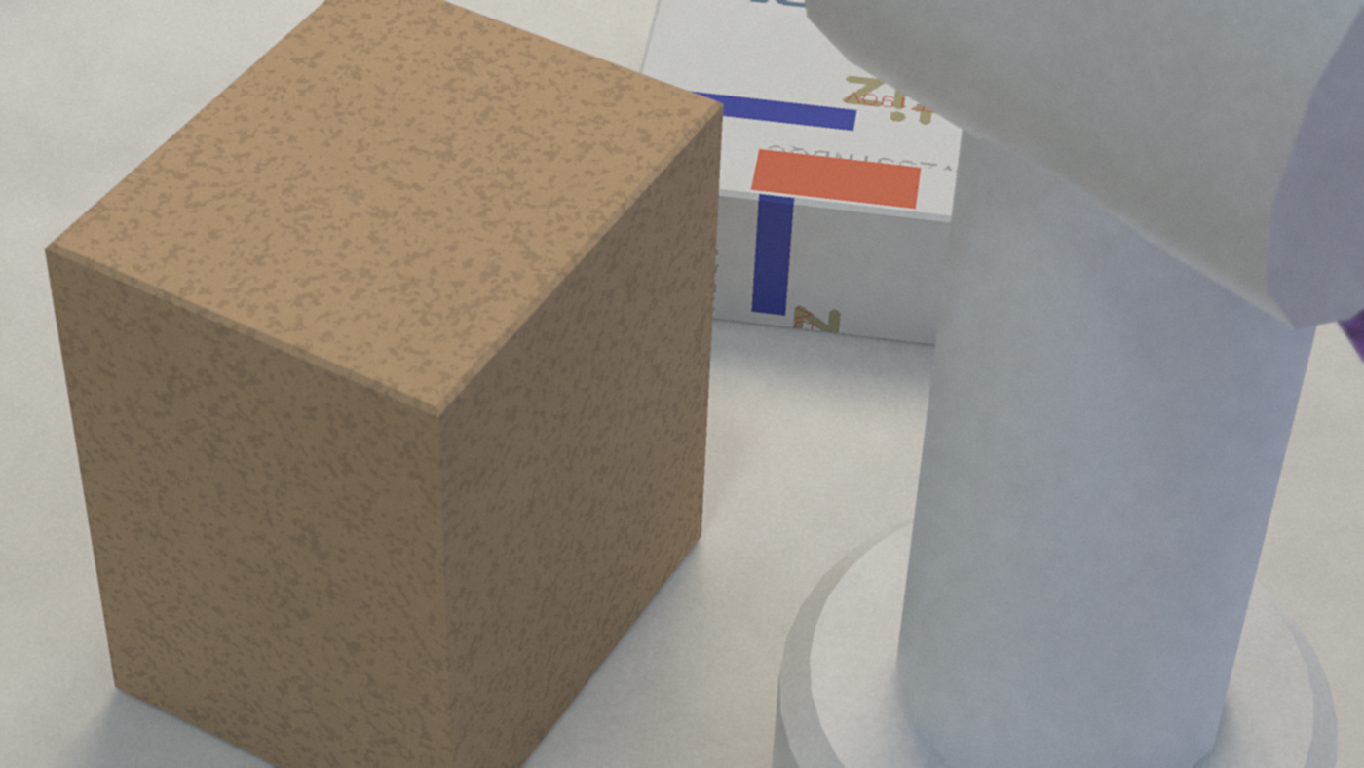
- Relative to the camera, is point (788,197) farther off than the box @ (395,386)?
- Yes
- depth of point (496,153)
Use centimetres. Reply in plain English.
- Point (496,153) appears at a camera distance of 38.9cm.
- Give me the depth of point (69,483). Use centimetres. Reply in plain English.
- By my estimate, point (69,483) is 46.5cm from the camera.
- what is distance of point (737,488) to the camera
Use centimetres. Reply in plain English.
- The scene depth at point (737,488) is 46.8cm.
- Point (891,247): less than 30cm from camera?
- No
